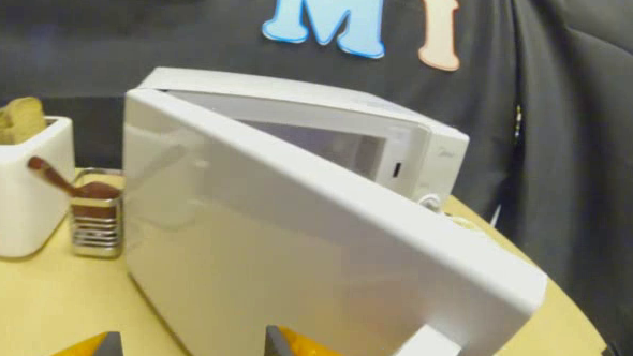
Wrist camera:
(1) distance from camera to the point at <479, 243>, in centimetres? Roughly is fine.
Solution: 14 centimeters
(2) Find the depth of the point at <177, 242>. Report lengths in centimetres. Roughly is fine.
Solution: 26 centimeters
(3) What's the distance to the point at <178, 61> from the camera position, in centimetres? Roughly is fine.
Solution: 71 centimeters
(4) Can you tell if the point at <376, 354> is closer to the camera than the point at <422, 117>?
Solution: yes
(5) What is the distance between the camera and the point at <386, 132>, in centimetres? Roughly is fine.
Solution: 41 centimeters
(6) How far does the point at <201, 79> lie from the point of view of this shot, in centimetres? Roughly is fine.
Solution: 42 centimeters
